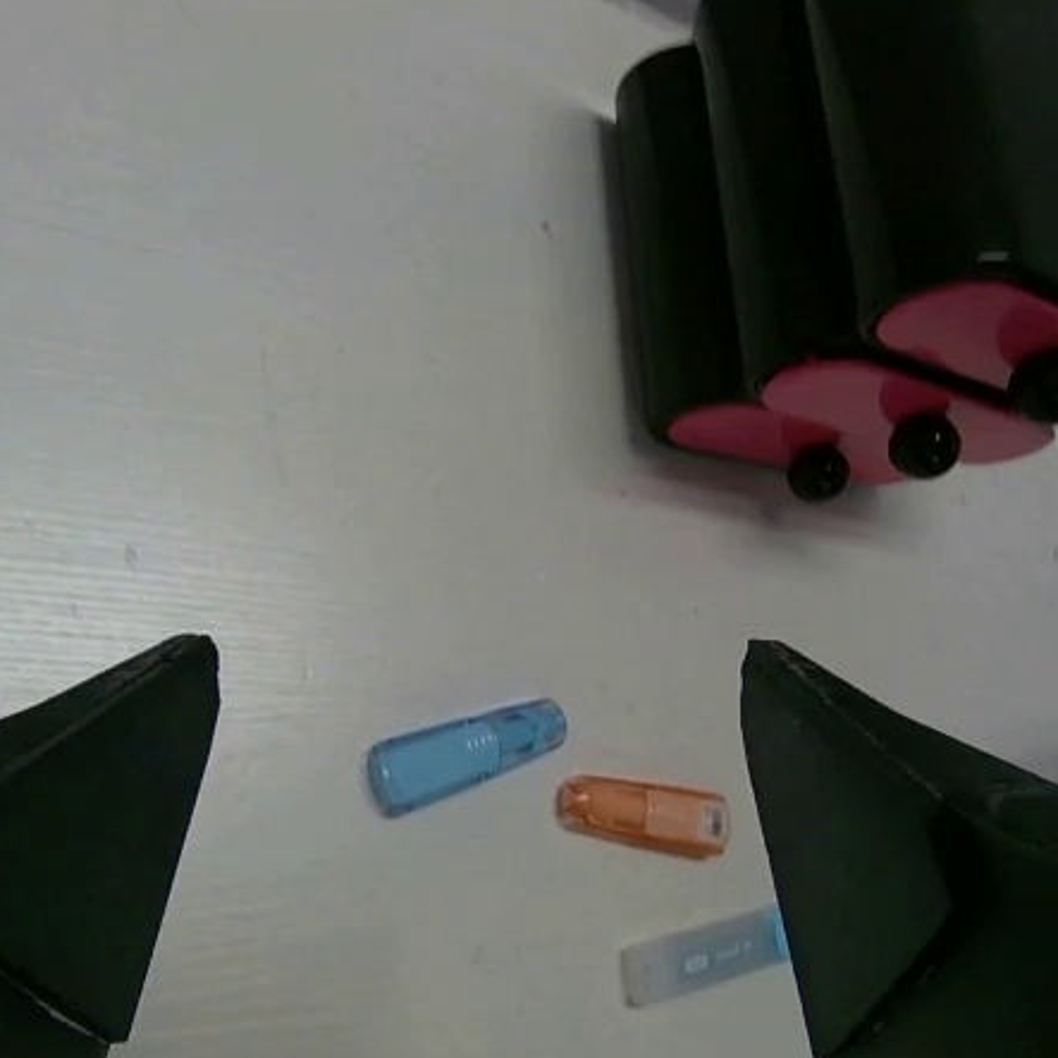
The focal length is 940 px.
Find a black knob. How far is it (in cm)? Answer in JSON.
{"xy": [1054, 378], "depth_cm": 36.8}
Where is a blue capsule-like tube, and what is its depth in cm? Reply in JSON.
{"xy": [416, 770], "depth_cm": 34.0}
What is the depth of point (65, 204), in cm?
33.5
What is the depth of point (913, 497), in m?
0.57
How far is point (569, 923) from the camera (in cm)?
37.1
